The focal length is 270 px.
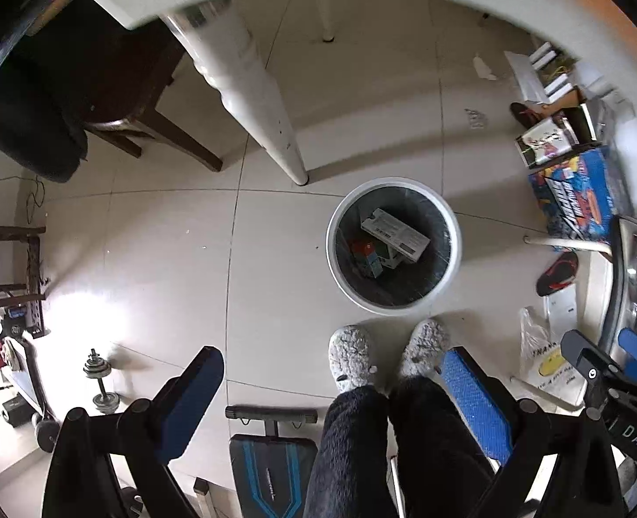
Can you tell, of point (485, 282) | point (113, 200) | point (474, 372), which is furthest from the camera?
point (113, 200)

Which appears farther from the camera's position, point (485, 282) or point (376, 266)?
point (485, 282)

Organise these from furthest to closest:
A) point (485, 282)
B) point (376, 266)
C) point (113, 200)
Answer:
1. point (113, 200)
2. point (485, 282)
3. point (376, 266)

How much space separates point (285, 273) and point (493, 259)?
2.028 ft

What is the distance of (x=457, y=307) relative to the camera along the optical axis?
0.698 meters

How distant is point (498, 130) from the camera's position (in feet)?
2.210

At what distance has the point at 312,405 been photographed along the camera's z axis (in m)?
0.738

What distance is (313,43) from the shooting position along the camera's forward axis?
2.390 ft

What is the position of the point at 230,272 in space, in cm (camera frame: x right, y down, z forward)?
(-25.7, 3.8, 75.8)

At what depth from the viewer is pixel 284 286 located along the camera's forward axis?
742mm

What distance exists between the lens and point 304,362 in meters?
0.739

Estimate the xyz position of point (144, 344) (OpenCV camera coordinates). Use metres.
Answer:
(-0.638, 0.299, 0.795)

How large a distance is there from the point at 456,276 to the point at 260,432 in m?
0.802

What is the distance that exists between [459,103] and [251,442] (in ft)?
4.133

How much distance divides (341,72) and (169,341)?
1053mm

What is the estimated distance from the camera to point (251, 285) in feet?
2.466

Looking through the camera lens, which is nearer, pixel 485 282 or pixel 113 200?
pixel 485 282

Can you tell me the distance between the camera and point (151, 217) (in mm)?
786

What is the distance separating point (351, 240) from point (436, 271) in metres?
0.194

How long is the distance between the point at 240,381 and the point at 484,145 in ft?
3.529

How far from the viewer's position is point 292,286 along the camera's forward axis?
74.0cm

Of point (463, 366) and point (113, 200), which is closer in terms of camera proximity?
point (463, 366)

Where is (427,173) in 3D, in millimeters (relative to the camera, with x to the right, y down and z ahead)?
(310, -250, 702)
